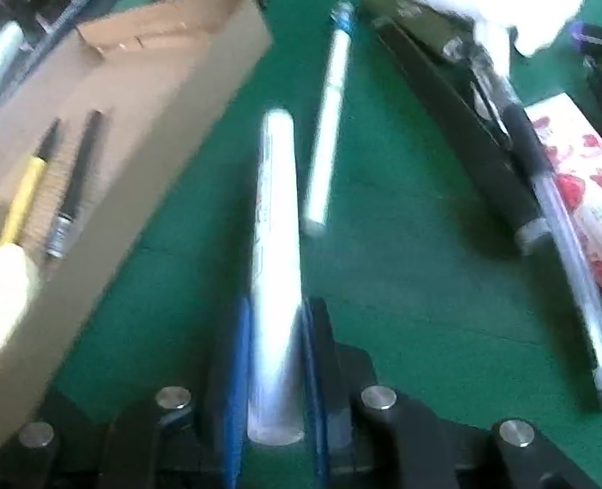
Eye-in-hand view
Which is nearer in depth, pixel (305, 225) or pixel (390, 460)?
Pixel (390, 460).
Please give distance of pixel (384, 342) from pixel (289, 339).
Best guess: 4.3 centimeters.
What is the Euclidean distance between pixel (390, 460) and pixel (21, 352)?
It's about 15.5 centimeters.
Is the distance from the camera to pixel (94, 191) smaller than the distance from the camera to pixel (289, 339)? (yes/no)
No.
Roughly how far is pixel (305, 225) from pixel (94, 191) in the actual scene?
Roughly 12.9 centimeters.
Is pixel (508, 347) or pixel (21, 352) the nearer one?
Pixel (508, 347) is in front.
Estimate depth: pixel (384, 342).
About 14.3 centimeters.
